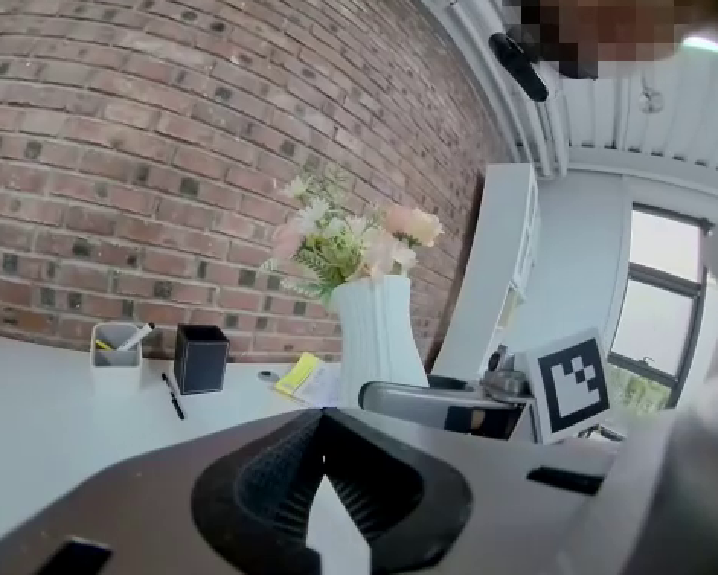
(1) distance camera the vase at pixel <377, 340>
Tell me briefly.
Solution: It's 18.0 centimetres away.
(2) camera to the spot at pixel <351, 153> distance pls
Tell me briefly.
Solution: 64.5 centimetres or so.
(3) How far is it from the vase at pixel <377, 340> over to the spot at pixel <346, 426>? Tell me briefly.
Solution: 9.5 centimetres or so.
